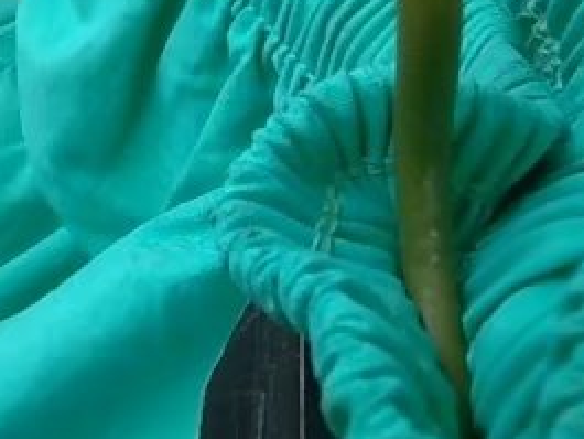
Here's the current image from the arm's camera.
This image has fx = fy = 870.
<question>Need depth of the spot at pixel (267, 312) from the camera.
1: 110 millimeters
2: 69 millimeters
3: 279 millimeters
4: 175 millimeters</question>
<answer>2: 69 millimeters</answer>
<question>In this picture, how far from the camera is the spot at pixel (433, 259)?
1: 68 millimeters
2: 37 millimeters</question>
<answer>1: 68 millimeters</answer>
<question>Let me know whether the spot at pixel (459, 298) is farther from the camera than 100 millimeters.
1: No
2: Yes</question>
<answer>1: No</answer>
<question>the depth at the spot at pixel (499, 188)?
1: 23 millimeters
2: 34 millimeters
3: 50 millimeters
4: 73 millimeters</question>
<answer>4: 73 millimeters</answer>
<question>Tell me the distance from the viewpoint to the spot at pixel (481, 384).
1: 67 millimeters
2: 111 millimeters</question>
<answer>1: 67 millimeters</answer>
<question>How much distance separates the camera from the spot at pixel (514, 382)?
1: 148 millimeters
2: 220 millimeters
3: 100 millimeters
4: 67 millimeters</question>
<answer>4: 67 millimeters</answer>
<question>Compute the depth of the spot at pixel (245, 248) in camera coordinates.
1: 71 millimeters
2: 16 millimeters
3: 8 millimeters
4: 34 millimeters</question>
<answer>1: 71 millimeters</answer>
